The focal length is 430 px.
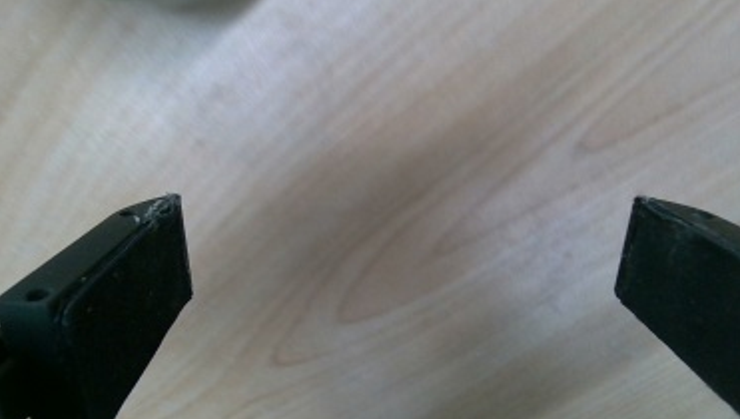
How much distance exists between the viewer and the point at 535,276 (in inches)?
5.31

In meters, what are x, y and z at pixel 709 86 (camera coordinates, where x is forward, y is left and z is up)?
(0.118, -0.092, 0.033)

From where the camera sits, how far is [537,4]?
114 millimetres

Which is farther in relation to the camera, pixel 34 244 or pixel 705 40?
pixel 34 244

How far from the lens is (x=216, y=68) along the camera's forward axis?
0.12 m

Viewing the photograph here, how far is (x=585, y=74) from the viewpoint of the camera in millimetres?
118

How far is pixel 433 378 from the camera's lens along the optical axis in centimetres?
14.6

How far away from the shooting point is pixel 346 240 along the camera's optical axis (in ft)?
0.44

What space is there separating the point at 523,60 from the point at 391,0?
0.04 meters

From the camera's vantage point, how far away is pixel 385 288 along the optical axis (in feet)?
0.45

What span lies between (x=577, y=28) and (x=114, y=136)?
13.5cm

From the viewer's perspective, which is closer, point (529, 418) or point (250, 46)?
point (250, 46)

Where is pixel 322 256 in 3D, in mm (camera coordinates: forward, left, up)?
(135, 15, -15)

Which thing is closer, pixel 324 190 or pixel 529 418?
pixel 324 190

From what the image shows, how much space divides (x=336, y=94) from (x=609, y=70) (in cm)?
7.5

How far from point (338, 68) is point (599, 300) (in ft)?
0.35

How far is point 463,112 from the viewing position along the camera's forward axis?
0.399 ft

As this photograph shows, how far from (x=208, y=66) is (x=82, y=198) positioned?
0.195 ft

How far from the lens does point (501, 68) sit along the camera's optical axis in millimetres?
118

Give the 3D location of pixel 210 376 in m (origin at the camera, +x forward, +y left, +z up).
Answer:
(0.150, 0.056, -0.058)

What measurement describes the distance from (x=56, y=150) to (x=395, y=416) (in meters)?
0.14
